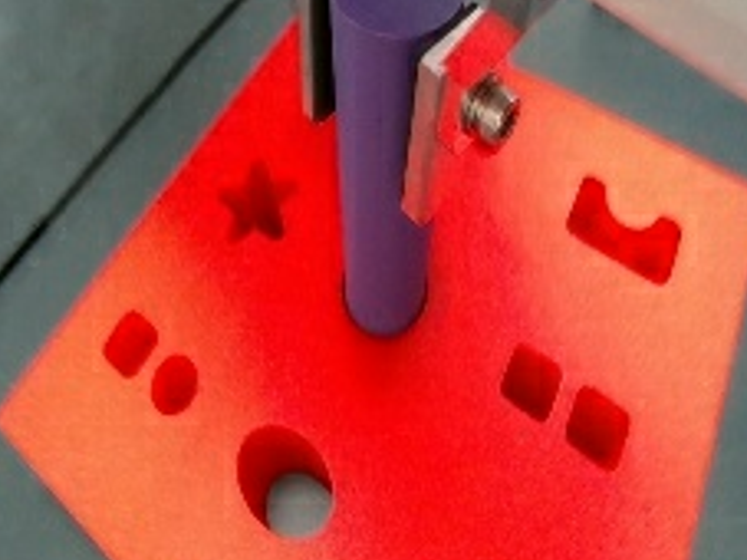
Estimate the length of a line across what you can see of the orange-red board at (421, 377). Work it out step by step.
True size ≈ 24.4 cm
Opposite edges: (81, 306), (712, 439)
Size in the image = sqrt((712 - 81)^2 + (439 - 306)^2) = 645 px
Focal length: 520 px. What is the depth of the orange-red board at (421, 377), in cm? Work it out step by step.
Depth = focal length * true size / size in the image = 520 * 24.4 / 645 = 19.7 cm
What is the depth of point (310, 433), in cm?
18.8
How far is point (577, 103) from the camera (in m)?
0.243
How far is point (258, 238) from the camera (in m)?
0.224
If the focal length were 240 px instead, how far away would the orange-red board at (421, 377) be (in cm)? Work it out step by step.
Depth = focal length * true size / size in the image = 240 * 24.4 / 645 = 9.1 cm
